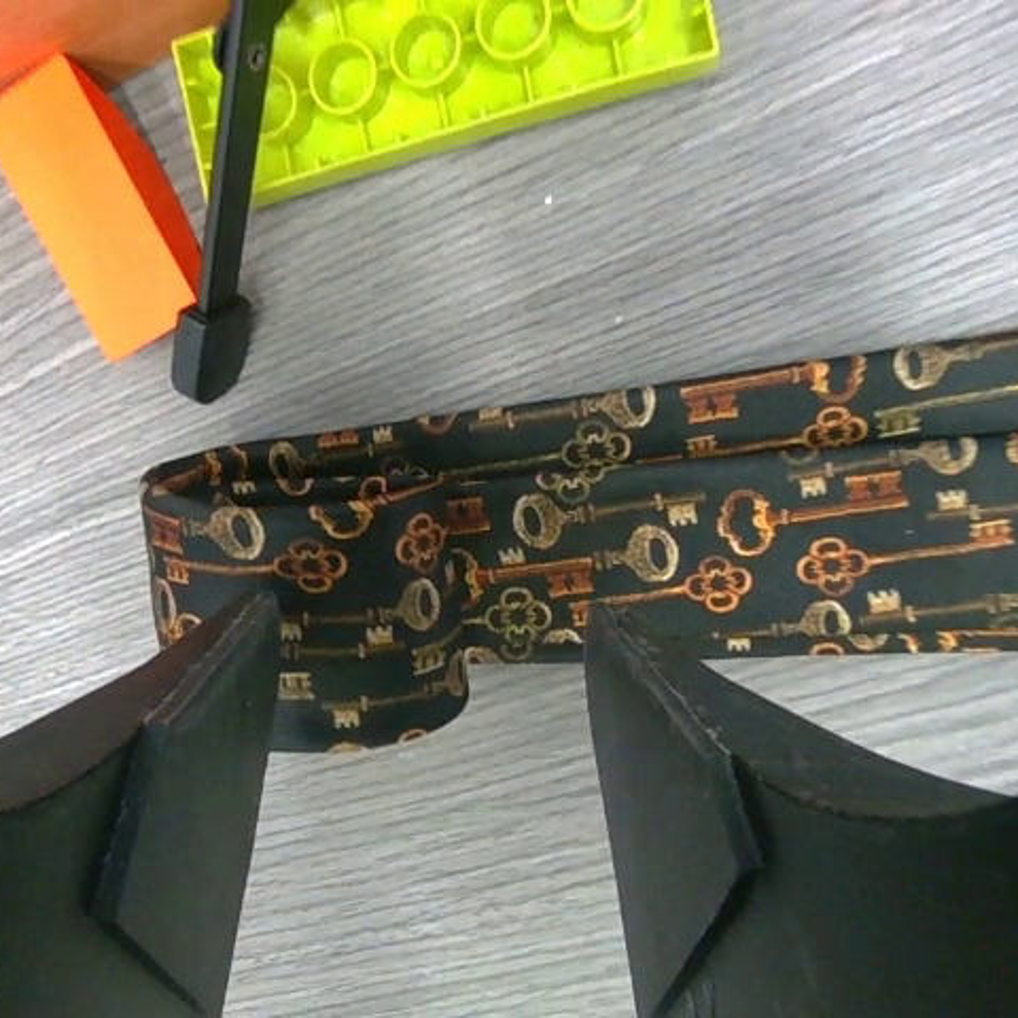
Suppose the picture is rotated 270 degrees clockwise. Is the orange block at pixel [83, 170] then in the top or bottom half?

Bottom.

From which side should air be blown at the orange block at pixel [83, 170] to move it toward the photo's middle, left or right?

Left.

